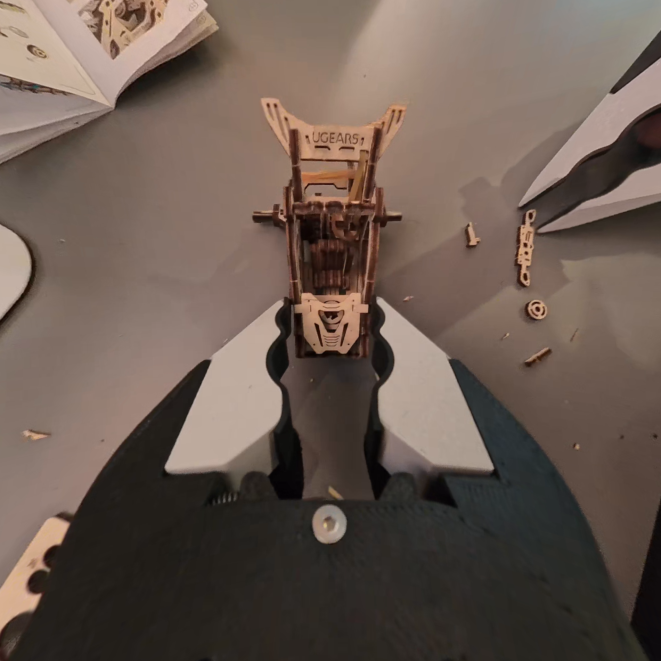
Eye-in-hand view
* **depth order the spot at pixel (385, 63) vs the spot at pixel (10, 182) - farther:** The spot at pixel (385, 63).
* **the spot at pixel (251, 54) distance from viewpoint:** 200 mm.
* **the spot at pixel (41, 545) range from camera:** 135 mm.
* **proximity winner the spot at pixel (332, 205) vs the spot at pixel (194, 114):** The spot at pixel (332, 205).
